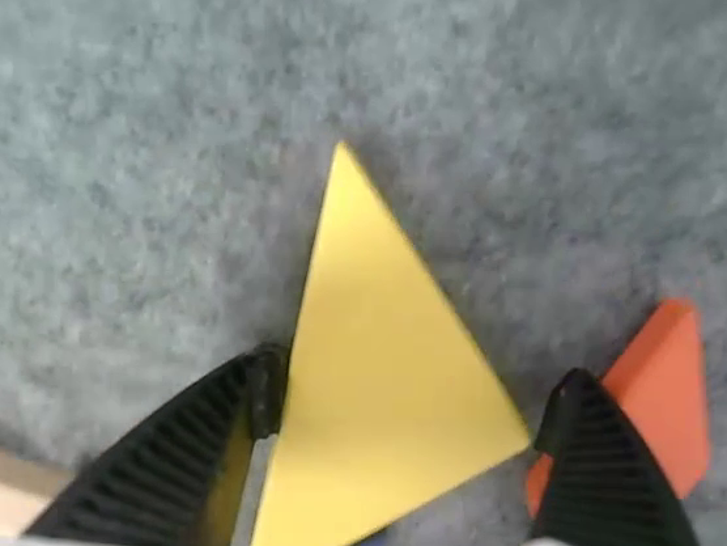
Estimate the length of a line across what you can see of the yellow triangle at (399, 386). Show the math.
Physical size ≈ 4.4 cm
Endpoints: (290, 363), (517, 411)
Size in the image = √((517 − 290)² + (411 − 363)²) = 232 px
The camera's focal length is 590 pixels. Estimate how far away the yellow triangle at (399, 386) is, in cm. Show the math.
Distance from the camera = focal length × physical size ÷ size in the image = 590 × 4.4 ÷ 232 = 11.2 cm
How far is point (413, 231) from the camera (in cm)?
11.2
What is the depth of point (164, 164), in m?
0.108
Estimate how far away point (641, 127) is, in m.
0.106
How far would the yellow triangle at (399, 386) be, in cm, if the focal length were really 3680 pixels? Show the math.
Distance from the camera = focal length × physical size ÷ size in the image = 3680 × 4.4 ÷ 232 = 69.8 cm
